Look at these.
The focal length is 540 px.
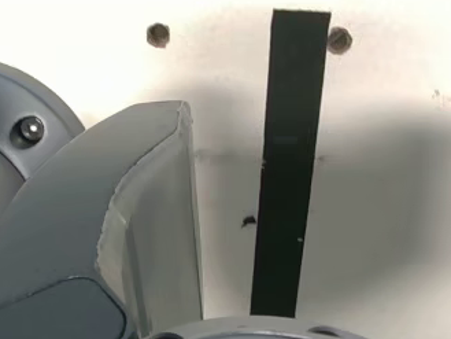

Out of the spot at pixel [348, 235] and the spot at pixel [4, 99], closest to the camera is the spot at pixel [4, 99].
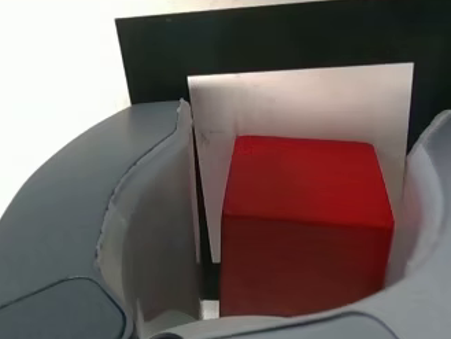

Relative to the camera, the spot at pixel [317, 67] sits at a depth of 5.8 inches.
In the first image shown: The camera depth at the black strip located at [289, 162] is 8.3 inches.
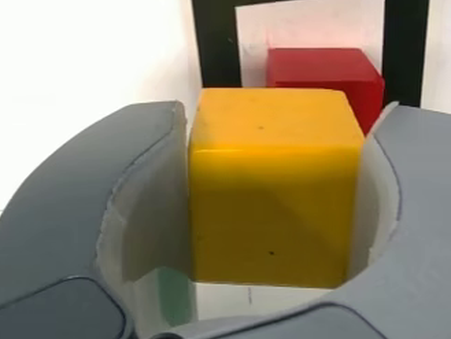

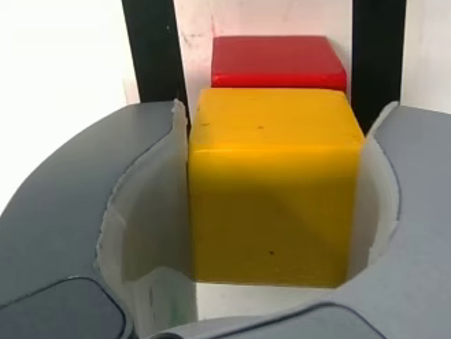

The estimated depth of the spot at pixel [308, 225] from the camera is 4.8 inches.
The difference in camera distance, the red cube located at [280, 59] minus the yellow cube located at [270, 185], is 2.0 inches.
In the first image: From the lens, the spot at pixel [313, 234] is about 8.8 inches away.
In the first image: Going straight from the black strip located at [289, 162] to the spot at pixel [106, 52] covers 3.2 inches.
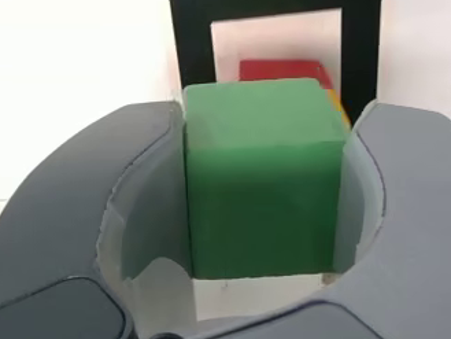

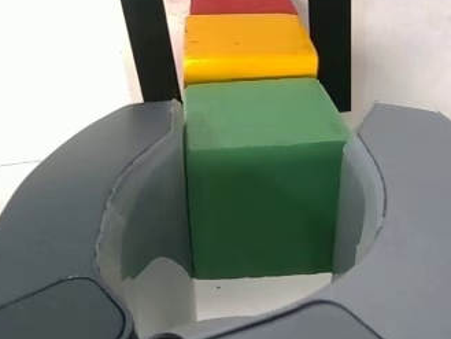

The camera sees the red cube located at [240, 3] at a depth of 8.4 inches.
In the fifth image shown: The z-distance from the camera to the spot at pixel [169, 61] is 10.4 inches.
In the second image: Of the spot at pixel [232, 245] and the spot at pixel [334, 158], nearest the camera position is the spot at pixel [232, 245].
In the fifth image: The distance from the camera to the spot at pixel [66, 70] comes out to 10.5 inches.
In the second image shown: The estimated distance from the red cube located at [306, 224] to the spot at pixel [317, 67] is 1.9 inches.
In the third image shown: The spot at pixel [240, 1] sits 8.8 inches from the camera.
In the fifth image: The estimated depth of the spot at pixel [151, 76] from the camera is 10.6 inches.
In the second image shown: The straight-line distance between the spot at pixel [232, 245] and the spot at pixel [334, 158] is 1.6 inches.
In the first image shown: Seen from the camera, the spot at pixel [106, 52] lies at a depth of 7.8 inches.
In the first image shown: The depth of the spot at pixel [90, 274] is 2.9 inches.
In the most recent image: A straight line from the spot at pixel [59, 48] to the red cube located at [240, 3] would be 3.3 inches long.
